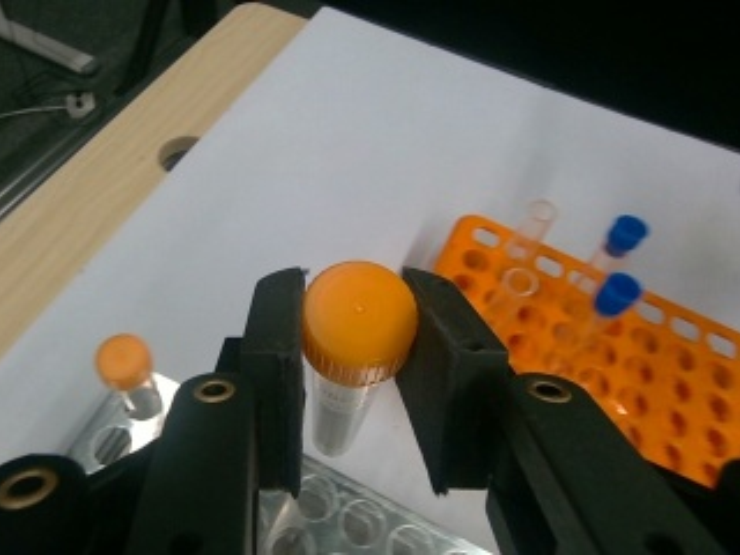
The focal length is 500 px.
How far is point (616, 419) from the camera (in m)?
0.28
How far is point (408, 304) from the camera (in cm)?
9.2
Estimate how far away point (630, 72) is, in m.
0.54
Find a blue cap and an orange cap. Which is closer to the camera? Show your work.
Blue cap: at (620, 292), depth ~ 22.6 cm
Orange cap: at (361, 306), depth ~ 9.0 cm
Compare the depths: 9.0 < 22.6
Answer: orange cap
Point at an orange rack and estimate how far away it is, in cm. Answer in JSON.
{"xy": [692, 385], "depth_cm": 29.3}
